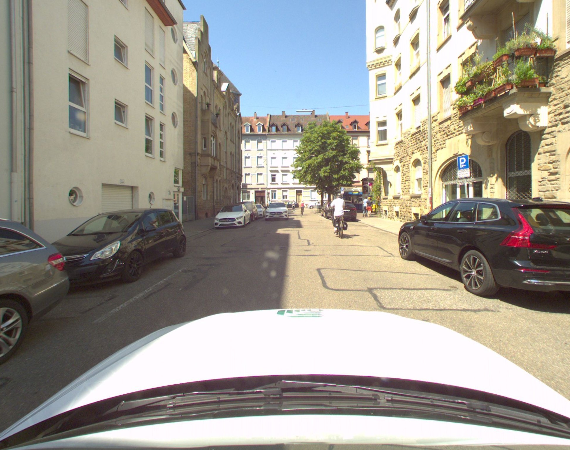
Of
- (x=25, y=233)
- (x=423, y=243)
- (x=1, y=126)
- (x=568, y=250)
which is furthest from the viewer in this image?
(x=1, y=126)

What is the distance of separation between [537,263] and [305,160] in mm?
30167

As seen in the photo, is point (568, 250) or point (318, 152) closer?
point (568, 250)

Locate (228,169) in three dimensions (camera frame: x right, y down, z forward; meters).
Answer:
(-6.61, -6.55, 33.54)

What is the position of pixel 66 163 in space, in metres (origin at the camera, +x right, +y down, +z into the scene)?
(-7.45, -2.09, 9.96)

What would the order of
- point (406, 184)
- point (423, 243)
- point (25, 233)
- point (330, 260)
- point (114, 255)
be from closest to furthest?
point (25, 233)
point (114, 255)
point (423, 243)
point (330, 260)
point (406, 184)

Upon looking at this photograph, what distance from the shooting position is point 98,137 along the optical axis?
11445mm

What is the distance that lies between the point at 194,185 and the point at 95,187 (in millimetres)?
11966

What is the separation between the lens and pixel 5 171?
7.94m

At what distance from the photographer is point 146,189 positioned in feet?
50.1

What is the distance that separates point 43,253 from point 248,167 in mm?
58053

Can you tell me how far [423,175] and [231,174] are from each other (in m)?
24.7

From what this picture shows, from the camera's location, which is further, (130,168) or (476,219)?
(130,168)

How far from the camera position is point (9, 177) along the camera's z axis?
8057mm

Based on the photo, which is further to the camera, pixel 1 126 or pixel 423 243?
pixel 1 126

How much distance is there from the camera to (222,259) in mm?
7737

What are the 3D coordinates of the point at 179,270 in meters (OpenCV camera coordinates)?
(-2.44, 1.01, 6.89)

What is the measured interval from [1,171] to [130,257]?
5.20 meters

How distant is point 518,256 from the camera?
3998mm

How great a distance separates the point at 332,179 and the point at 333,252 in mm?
24581

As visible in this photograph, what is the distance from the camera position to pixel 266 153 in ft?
196

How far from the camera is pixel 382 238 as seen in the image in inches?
449

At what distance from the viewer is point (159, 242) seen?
7.19 meters
